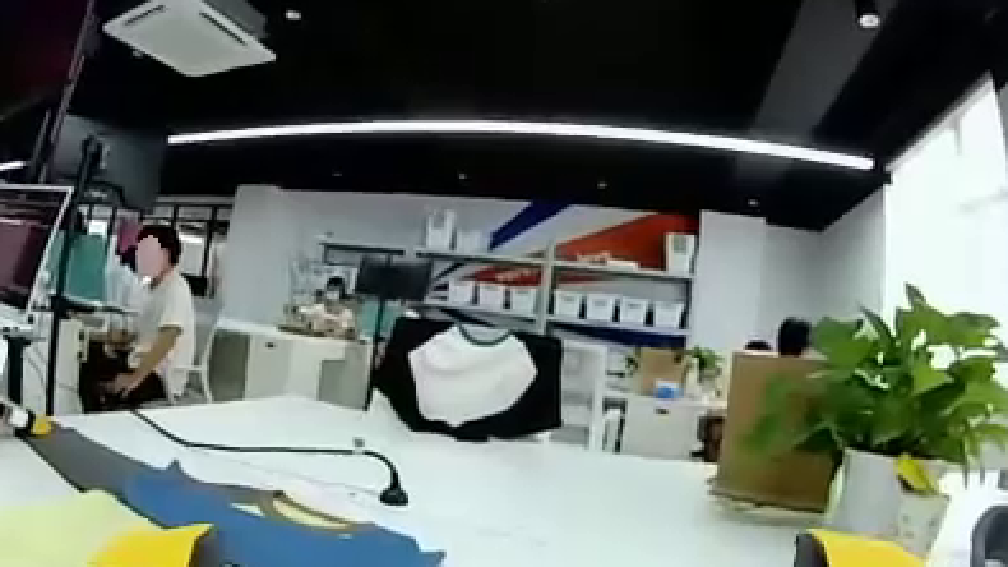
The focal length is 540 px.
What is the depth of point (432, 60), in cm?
350.7
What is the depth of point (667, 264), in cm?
520.8
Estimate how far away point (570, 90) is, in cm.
372.5
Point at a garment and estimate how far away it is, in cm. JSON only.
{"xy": [529, 412], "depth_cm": 124.3}
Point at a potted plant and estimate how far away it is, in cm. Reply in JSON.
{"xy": [909, 399], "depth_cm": 53.7}
